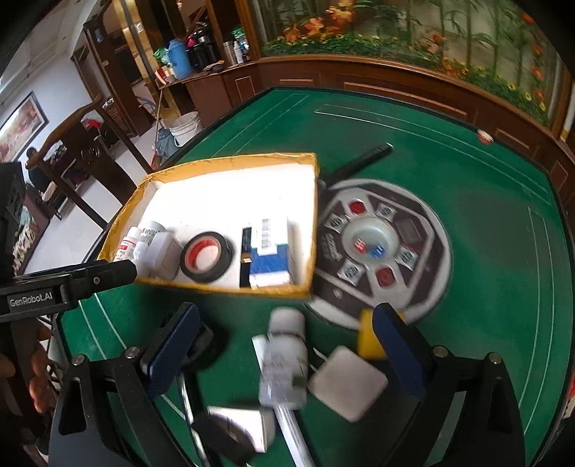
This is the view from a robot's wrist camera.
Input: Need to know the nearer one: the white square block at (346, 382) or the spot at (277, 151).
A: the spot at (277, 151) B: the white square block at (346, 382)
Output: B
Input: What is the distance between the white square block at (346, 382) and the spot at (134, 133), measured point to point?
A: 249.6 cm B: 411.8 cm
Output: B
Input: From this vantage point, how far off is the spot at (203, 93)?
A: 401.5 cm B: 184.9 cm C: 125.5 cm D: 272.5 cm
Output: C
Input: Compute the depth of the white bottle at (284, 359) in camera coordinates.
A: 14.0 cm B: 8.3 cm
Output: A
Input: Estimate depth: the blue-white box at (271, 257).
A: 66.4 cm B: 19.2 cm C: 10.3 cm D: 35.7 cm
Output: B
Input: Which one is less deep in the scene, the spot at (436, 225) or the spot at (134, 133)?
A: the spot at (134, 133) B: the spot at (436, 225)
Output: B
Input: i need the depth for the spot at (397, 185)
A: 44.3 cm B: 74.9 cm C: 26.2 cm D: 15.4 cm
Output: C
